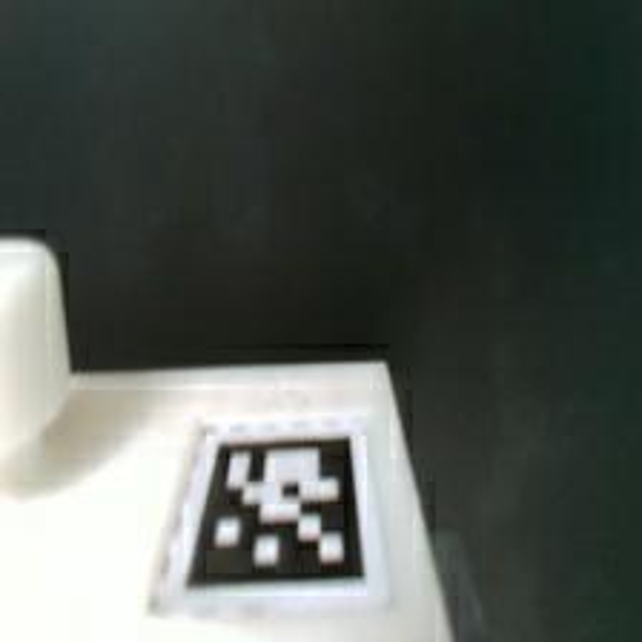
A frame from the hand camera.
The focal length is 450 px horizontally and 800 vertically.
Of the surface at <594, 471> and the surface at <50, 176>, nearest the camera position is the surface at <50, 176>.
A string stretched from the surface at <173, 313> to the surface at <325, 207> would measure 1.4 inches.
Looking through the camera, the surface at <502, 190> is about 4.0 inches away.
